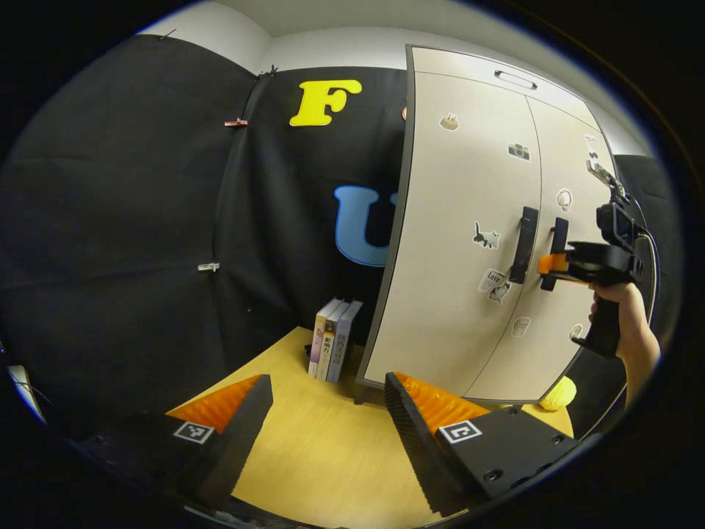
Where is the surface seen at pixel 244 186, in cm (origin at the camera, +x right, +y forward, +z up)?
(-44.1, 85.7, 37.2)

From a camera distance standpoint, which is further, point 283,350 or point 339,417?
point 283,350

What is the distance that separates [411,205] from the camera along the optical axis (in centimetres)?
41.6

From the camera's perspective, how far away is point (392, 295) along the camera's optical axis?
1.527 feet

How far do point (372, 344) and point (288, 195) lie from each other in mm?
701

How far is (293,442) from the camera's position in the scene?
0.417 m

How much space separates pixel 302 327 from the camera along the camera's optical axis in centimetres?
102.2

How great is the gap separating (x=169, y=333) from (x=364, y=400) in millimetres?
783

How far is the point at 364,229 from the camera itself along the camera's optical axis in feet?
2.820

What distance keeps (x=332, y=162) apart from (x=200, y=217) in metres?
0.566

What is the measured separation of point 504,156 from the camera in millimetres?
342

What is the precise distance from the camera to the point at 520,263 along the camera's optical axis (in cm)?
34.4

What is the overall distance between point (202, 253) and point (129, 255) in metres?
0.315

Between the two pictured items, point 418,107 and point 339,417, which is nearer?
point 418,107

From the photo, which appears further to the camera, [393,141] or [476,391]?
[393,141]

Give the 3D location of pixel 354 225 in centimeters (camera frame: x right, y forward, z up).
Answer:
(0.8, 86.7, 16.3)

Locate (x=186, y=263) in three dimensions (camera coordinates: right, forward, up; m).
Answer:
(-0.627, 0.730, 0.007)

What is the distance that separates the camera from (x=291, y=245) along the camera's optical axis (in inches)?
36.00

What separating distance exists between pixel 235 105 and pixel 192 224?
62.7 cm

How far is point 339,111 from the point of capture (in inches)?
31.23

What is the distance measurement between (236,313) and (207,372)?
1.274 ft

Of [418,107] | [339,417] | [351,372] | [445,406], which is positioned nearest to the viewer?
[445,406]

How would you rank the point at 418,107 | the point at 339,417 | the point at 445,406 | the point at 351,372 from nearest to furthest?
the point at 445,406, the point at 418,107, the point at 339,417, the point at 351,372
